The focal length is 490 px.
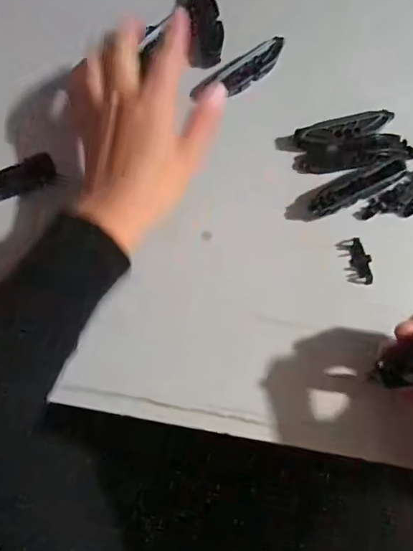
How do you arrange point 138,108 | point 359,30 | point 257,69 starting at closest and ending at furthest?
point 138,108
point 257,69
point 359,30

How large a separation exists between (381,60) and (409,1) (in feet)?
0.311

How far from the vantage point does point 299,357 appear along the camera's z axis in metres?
0.338

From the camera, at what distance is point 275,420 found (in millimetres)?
328

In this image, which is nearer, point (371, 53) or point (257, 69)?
point (257, 69)

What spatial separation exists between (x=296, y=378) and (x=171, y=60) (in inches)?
8.92

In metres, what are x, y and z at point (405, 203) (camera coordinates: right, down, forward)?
(0.151, -0.055, 0.365)

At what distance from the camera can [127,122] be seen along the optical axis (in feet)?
0.988

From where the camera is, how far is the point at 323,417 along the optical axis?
326mm

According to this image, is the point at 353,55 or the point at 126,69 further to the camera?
the point at 353,55

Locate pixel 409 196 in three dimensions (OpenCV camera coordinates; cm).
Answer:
(15.4, -6.0, 36.5)

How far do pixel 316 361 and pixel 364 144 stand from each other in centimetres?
17.0

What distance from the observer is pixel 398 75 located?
0.814m

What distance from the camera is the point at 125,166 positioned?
29.7 cm

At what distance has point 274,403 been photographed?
33.1 centimetres

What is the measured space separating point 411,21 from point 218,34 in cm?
53.8

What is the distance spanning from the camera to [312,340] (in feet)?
1.114

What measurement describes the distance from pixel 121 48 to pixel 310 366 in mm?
250

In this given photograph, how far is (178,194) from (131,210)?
3.6 centimetres

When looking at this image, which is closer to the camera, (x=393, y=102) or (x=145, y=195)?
(x=145, y=195)

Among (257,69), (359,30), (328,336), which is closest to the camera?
(328,336)

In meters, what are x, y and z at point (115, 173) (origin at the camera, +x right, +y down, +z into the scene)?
(-0.055, -0.062, 0.296)

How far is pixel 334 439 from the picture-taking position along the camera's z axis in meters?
0.323
